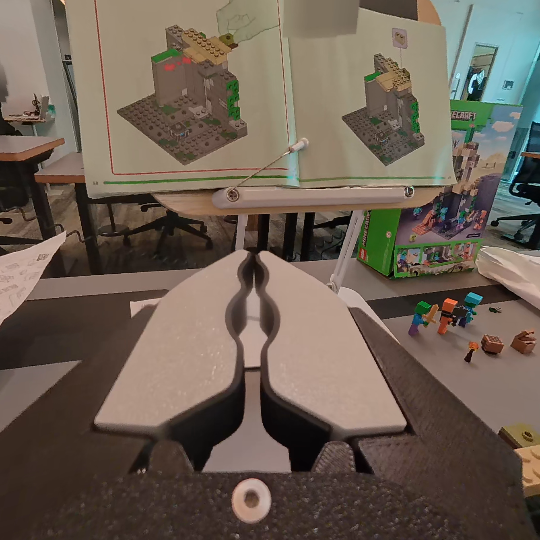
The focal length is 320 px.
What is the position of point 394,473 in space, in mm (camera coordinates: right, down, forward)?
(21, 36, 56)

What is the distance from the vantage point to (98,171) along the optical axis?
26.2 centimetres

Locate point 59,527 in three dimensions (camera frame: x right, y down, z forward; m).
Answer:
(-0.030, 0.036, 0.043)

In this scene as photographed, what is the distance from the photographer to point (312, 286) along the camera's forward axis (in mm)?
105

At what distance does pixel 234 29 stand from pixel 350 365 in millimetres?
312

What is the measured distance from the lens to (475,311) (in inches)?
18.74

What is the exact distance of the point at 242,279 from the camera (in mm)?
112

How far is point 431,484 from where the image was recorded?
0.055 meters

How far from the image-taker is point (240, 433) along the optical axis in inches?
10.38

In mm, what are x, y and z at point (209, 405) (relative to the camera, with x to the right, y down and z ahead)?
(-13, 28, 66)

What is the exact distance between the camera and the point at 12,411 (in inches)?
10.39

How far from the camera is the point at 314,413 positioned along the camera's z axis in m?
0.066

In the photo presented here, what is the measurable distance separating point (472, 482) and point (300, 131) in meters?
0.309

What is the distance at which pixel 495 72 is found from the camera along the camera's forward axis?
507.5 cm
